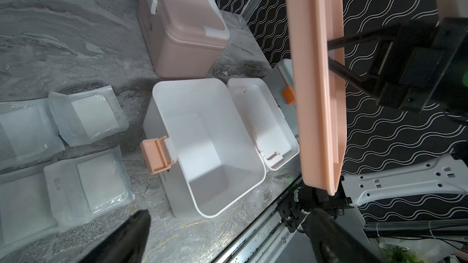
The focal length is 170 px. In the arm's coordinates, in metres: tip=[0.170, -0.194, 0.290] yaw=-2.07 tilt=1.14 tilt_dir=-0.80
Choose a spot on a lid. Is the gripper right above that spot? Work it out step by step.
Lid: pixel (191, 15)
Spot straight below the gripper: (140, 239)
Error right in the image ≈ -0.028 m, ignoring height (the point only appears right of the landing spot because of the viewpoint)
Error up in the image ≈ 0.371 m
Image right, in the arm's axes = (cos(yaw), sin(yaw)) = (cos(-2.07), sin(-2.07)) = (-0.479, -0.878)
Image up, in the arm's axes = (-sin(yaw), cos(yaw)) = (0.878, -0.479)
Move = error right * image right + error up * image up = -0.028 * (-0.479, -0.878) + 0.371 * (0.878, -0.479) = (0.339, -0.153) m
New position = tip + move = (0.170, -0.194) + (0.339, -0.153) = (0.509, -0.347) m
Length of the move = sqrt(0.339^2 + (-0.153)^2) = 0.372 m
Lined up (within 0.02 m)? 0.372 >= 0.02, so no
